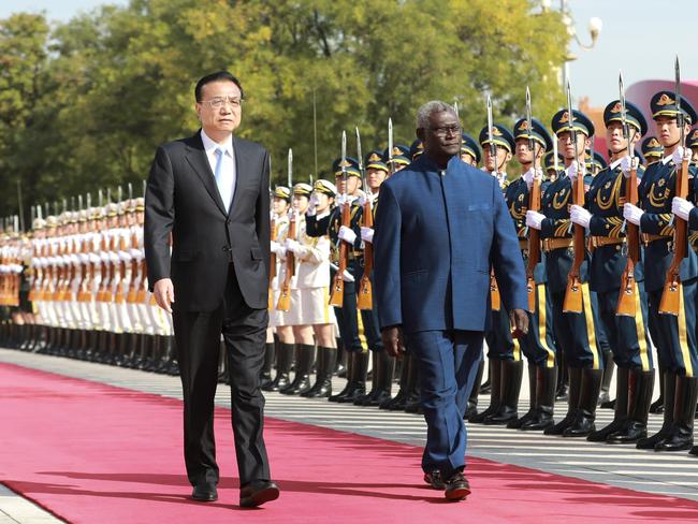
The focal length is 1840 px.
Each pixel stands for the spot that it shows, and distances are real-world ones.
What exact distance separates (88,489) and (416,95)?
3046 cm

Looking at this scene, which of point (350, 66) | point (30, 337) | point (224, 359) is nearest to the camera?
point (224, 359)

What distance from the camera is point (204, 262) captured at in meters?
8.19

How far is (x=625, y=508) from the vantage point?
7.82 meters

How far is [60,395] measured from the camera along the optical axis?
54.5 ft

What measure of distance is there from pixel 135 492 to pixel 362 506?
1.22 metres

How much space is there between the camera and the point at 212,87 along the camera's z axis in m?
8.23

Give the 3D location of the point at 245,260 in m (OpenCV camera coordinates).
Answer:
(-0.46, -0.01, 8.22)

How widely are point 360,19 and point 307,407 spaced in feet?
83.7

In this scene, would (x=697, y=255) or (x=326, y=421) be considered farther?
(x=326, y=421)

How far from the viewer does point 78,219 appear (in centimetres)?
2722

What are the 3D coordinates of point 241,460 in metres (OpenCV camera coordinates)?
(-0.47, 0.85, 7.96)

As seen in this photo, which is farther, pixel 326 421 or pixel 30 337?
pixel 30 337

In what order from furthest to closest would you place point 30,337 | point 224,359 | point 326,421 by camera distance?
point 30,337
point 224,359
point 326,421

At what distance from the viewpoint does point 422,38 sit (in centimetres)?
3847

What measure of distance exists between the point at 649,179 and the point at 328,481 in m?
3.03

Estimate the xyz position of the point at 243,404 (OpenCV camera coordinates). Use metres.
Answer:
(-0.46, 0.62, 8.06)

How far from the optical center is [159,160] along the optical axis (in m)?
8.23

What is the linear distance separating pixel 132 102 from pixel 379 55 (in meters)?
10.9

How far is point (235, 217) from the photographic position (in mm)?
8234

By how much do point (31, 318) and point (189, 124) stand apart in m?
10.0

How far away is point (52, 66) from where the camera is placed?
58969 mm

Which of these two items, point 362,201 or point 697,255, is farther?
point 362,201
